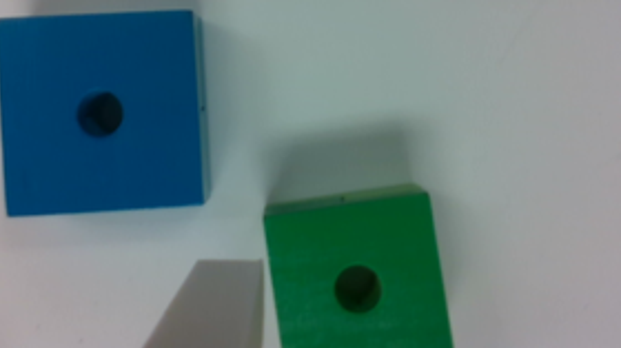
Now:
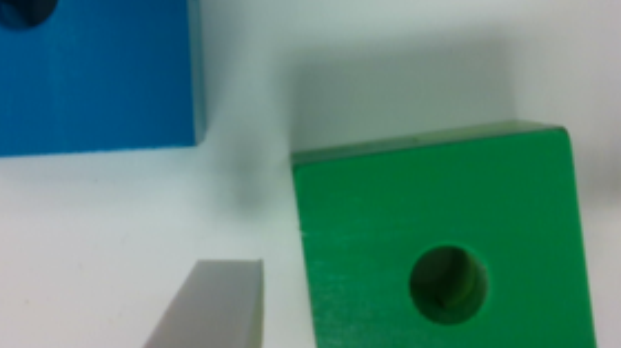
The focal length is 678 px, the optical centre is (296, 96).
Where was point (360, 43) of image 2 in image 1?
[310, 133]
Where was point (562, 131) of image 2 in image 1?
[425, 195]
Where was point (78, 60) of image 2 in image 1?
[134, 154]
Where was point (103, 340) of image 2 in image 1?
[145, 328]
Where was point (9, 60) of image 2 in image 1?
[93, 155]
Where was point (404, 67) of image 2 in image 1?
[339, 148]
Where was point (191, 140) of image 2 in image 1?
[201, 200]
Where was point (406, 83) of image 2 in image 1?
[341, 159]
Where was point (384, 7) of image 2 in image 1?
[326, 110]
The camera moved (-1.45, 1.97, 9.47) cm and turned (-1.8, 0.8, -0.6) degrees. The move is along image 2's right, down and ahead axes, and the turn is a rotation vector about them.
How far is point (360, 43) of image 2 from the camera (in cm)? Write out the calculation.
In image 1: (310, 133)
Lens distortion: small
With the camera's turn undone = (310, 133) rotated by (1.8, -0.8, 0.6) degrees = (300, 112)
Shift in y = 112 - 43 = 69 px
Pixels from centre = 112 - 96 = 16 px
Depth = (focal length * move down - pixels from centre * move ahead) / shift = (678 * 1.97 - 16 * 9.47) / 69 = (1335.66 - 151.52) / 69 = 1184.14 / 69 = 17.2 cm
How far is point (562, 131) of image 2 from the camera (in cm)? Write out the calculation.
In image 1: (425, 195)
Lens distortion: small
With the camera's turn undone = (425, 195) rotated by (1.8, -0.8, 0.6) degrees = (414, 174)
Shift in x = 414 - 562 = -148 px
Pixels from centre = 414 - 296 = 118 px
Depth = (focal length * move right - pixels from centre * move ahead) / shift = (678 * (-1.45) - 118 * 9.47) / (-148) = (-983.1 - 1117.46) / (-148) = -2100.56 / (-148) = 14.2 cm
